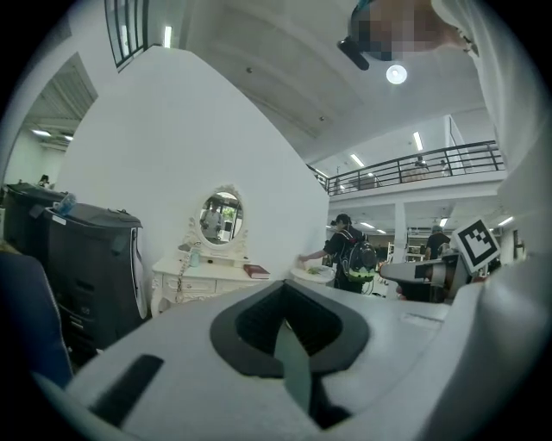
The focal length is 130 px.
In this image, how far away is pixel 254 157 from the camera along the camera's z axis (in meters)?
1.520

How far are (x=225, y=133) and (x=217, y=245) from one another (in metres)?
1.307

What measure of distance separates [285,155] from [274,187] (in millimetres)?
550

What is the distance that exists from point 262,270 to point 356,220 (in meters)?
5.532

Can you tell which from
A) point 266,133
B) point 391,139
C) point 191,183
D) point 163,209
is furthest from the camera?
point 391,139

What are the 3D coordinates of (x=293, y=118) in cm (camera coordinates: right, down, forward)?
(53.3, -410.9, 451.9)

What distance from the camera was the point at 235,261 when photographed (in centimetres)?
126.3

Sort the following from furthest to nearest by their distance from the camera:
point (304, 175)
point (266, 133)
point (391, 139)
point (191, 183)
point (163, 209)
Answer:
point (391, 139)
point (304, 175)
point (266, 133)
point (191, 183)
point (163, 209)

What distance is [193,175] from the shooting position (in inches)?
45.02

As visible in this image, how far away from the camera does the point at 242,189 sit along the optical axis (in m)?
1.439

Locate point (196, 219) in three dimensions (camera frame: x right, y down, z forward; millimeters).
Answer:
(-837, 2, 1162)

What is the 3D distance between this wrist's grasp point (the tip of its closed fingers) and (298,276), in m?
1.456

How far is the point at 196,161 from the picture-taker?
1.153 meters

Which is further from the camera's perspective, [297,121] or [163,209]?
[297,121]

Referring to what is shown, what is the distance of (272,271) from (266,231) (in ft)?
1.771

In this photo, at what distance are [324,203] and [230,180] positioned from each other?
1627mm

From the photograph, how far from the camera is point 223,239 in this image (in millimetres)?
1335

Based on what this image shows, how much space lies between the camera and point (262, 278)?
1093mm

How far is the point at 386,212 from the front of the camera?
3.446 m

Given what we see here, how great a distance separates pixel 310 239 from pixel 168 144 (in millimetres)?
2205

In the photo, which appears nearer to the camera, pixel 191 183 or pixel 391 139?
pixel 191 183

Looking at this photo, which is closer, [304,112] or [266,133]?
[266,133]

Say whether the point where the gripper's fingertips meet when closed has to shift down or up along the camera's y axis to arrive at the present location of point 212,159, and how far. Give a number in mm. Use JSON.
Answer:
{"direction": "up", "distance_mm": 697}

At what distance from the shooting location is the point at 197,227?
1170 mm

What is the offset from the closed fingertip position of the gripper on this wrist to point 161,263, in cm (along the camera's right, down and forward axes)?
(-93.9, 29.4, 67.3)

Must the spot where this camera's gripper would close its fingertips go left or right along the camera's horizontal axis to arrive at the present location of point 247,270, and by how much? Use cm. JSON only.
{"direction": "left", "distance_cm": 32.6}

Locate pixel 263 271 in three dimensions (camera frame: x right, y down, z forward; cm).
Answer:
(-15.8, 49.1, 115.1)
